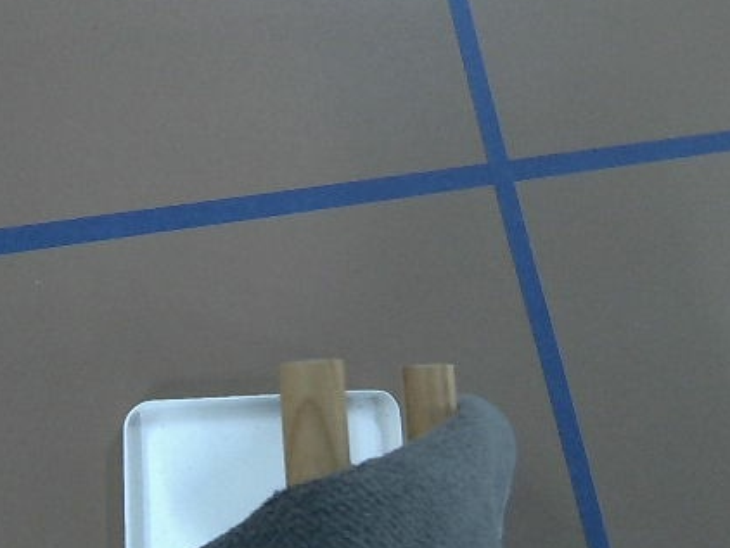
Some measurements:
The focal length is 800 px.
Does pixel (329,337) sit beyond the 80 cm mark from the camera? No.
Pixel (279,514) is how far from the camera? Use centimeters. 17.1 cm from the camera.
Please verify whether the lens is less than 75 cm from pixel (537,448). Yes.
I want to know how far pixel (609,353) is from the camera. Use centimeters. 35.9 cm or so.
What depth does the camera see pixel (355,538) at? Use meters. Its depth is about 0.165 m.
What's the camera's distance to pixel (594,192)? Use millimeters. I'd estimate 375 mm.
